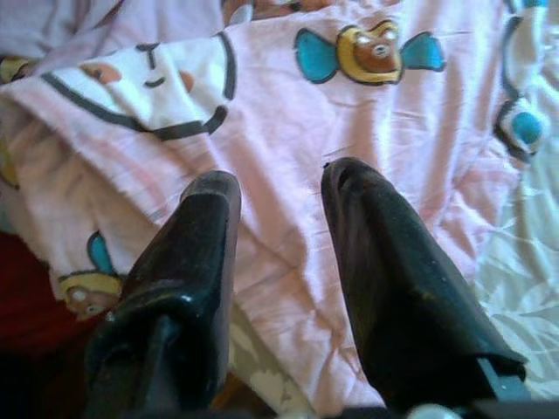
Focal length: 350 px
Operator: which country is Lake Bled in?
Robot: Slovenia
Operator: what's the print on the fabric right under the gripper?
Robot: It has cartoon character faces with dark outlines, plus orange-yellow and teal details, on a pink background.
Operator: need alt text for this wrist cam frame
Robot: Two dark gripper fingers point over a rumpled pink cloth with a cartoon print.
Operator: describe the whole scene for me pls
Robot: The view looks past two dark, shiny gripper fingers held apart, with nothing between them. Beyond them is a wrinkled pink cloth with cartoon characters, partly folded over itself. A pale leaf-patterned fabric shows on the right, and there's a dark red area at the lower left.
Operator: Does the pink blanket at column 384, row 113 fall at a range of less than 20 cm from the camera? Return a boolean.
Robot: False
